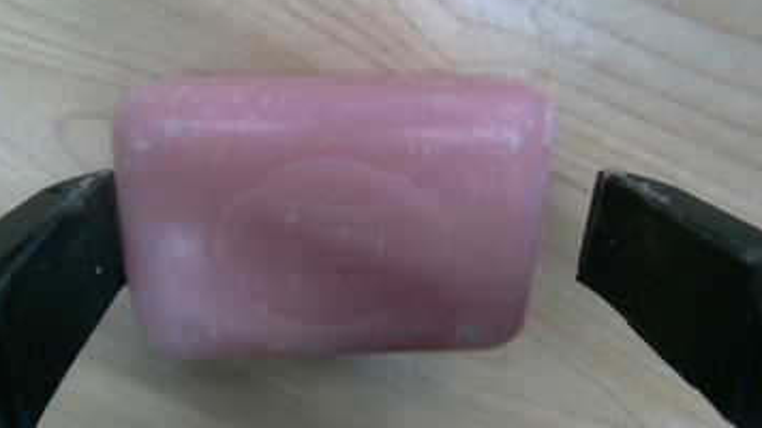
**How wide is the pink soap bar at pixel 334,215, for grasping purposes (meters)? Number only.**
0.045

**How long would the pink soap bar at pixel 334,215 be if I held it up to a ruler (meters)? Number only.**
0.066

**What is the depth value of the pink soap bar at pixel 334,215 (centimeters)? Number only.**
7.1

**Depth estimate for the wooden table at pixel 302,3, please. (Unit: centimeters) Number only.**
9.7

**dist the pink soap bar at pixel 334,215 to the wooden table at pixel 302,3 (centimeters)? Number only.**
5.0

